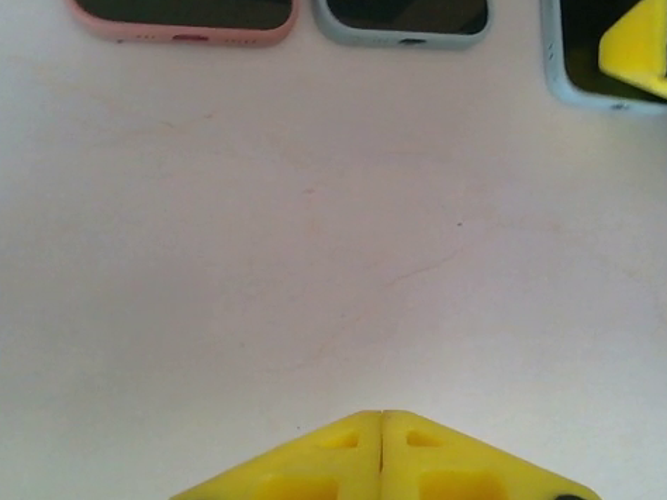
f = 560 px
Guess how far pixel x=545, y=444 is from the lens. 21.7 cm, roughly.
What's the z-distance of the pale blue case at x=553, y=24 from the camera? Roughly 23.2 cm from the viewpoint.
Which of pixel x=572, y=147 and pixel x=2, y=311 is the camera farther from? The more distant is pixel x=572, y=147.
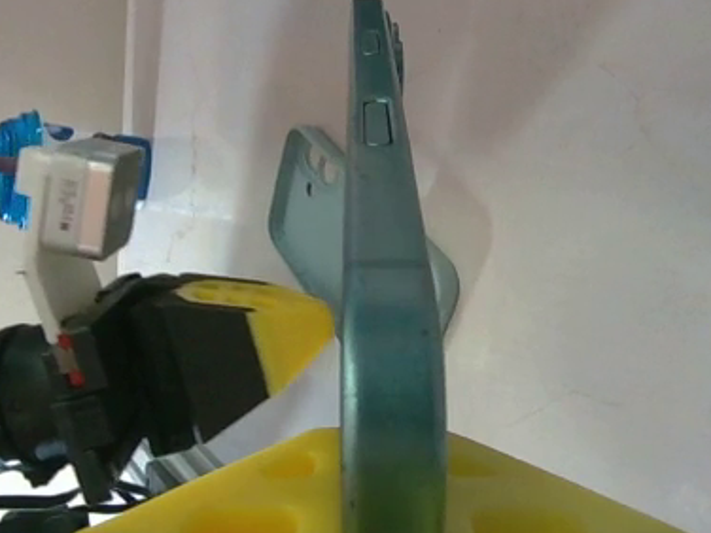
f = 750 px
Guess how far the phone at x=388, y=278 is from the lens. 6.4 cm, roughly.
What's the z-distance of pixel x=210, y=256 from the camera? Roughly 52.6 cm from the viewpoint.
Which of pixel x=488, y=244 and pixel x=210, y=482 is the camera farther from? The more distant is pixel x=488, y=244.
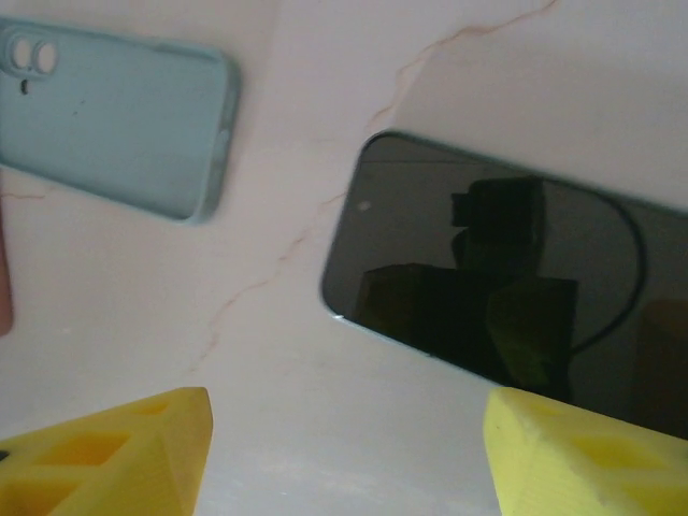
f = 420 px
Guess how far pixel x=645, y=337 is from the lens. 12.6 cm, roughly.
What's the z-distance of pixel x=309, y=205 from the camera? Roughly 16.9 cm from the viewpoint.
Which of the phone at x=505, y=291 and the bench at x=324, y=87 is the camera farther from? The more distant is the bench.
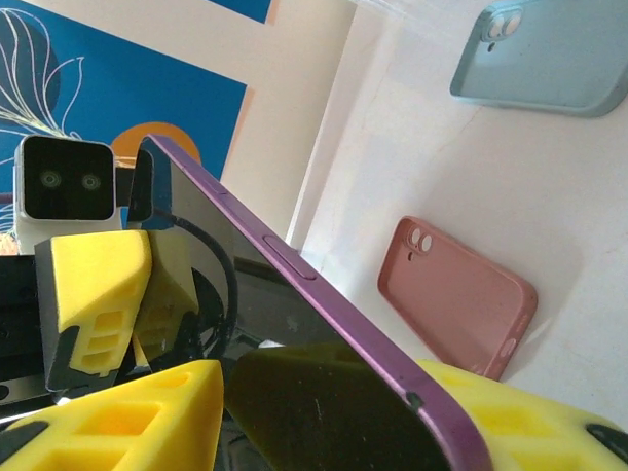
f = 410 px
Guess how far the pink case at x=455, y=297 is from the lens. 27.8 cm, roughly.
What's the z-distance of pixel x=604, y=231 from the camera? Roughly 19.7 cm from the viewpoint.
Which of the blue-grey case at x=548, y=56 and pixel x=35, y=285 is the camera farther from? The more distant is the blue-grey case at x=548, y=56.
